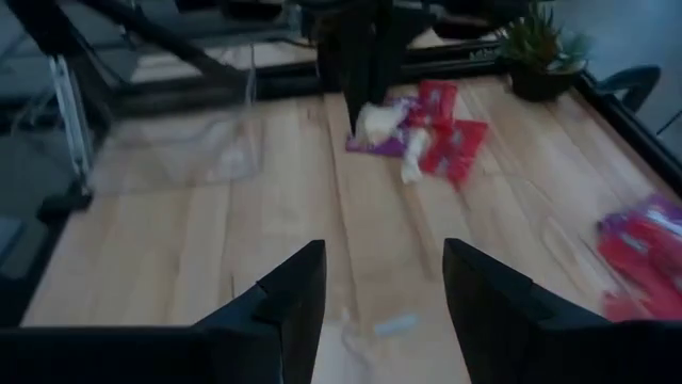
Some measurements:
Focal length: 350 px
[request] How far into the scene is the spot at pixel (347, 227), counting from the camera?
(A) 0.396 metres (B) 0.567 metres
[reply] A
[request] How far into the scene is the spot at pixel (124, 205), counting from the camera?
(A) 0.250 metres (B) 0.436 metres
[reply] B
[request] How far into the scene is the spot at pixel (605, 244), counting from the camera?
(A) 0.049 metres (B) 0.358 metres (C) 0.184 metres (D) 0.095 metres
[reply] B
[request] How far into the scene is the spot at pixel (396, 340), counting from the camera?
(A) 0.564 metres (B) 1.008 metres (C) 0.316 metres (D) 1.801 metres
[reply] C
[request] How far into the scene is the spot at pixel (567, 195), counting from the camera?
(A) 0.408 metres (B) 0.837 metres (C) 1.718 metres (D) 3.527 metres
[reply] A
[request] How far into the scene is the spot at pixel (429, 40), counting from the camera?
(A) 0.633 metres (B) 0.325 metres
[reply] A
